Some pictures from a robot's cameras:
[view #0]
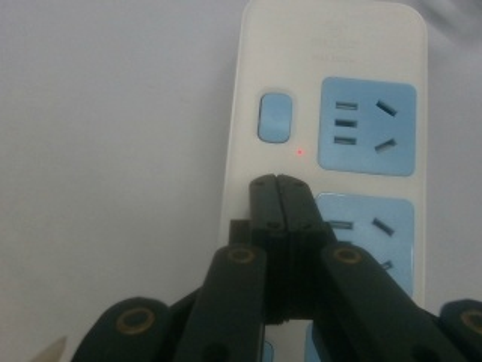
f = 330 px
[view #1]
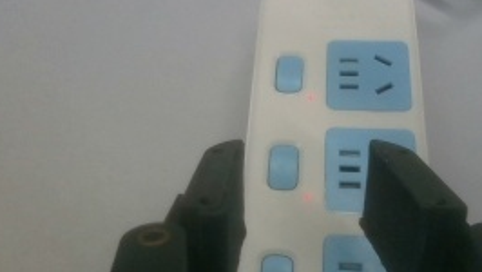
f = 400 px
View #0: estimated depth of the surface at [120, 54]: 15.0 cm
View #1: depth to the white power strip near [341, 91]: 15.9 cm
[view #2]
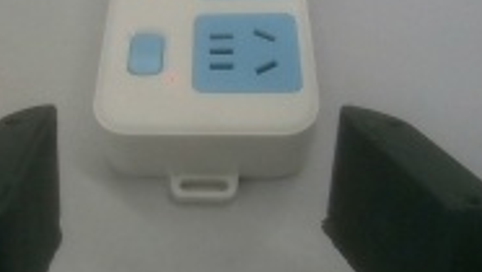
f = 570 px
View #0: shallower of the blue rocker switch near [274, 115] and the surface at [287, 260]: the surface at [287, 260]
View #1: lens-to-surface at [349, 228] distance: 13.6 cm
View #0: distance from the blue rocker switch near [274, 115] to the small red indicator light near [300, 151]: 1.6 cm
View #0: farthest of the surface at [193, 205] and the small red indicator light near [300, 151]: the surface at [193, 205]
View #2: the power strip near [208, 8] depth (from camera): 19.7 cm
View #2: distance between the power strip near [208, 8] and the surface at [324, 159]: 6.6 cm
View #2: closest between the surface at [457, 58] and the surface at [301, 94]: the surface at [301, 94]
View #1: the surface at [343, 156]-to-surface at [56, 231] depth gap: 3.7 cm
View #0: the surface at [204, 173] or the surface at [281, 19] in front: the surface at [281, 19]
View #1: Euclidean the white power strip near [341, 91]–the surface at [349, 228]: 5.6 cm
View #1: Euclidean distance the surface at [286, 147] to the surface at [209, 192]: 7.8 cm
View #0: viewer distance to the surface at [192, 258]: 13.8 cm
